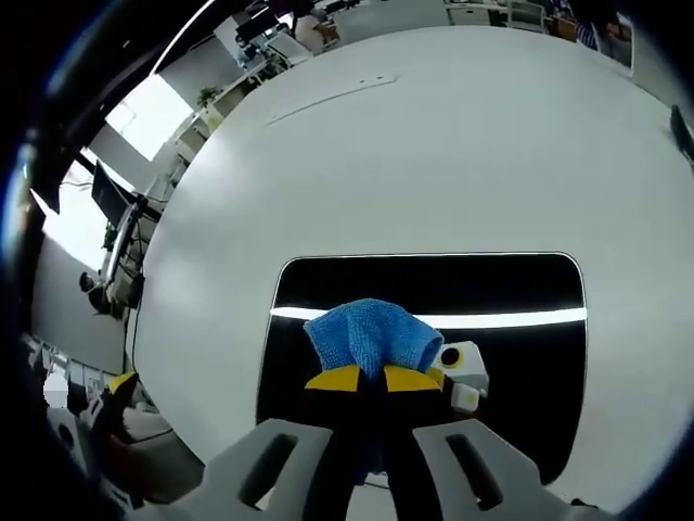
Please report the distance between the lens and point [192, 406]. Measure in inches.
7.0 in
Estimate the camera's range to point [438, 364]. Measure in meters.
0.111 m
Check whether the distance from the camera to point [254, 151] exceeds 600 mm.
nope
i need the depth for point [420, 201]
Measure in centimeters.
17.6 cm
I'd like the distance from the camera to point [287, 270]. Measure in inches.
7.6 in
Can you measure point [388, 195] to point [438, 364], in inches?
5.5 in
